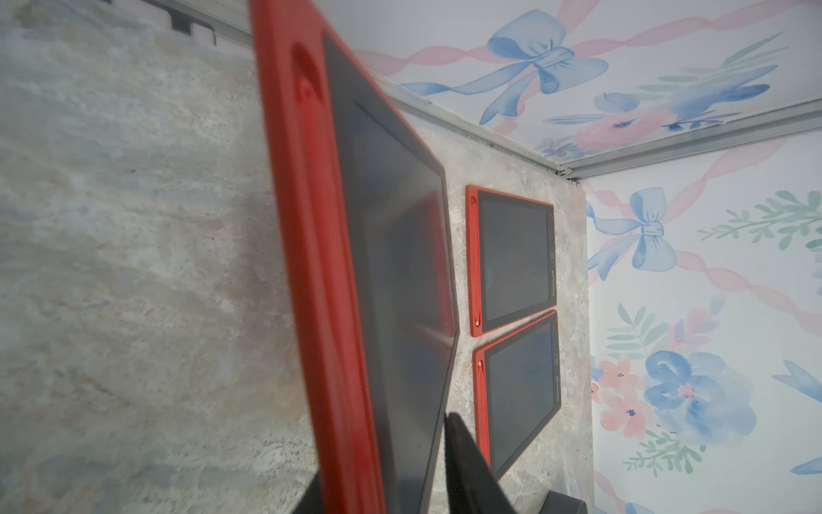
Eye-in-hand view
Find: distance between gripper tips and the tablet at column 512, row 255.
29.0cm
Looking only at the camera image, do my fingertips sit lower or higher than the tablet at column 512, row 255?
lower
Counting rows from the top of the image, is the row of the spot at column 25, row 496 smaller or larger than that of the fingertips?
larger
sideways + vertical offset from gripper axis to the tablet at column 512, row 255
right by 13.0cm and down by 6.3cm
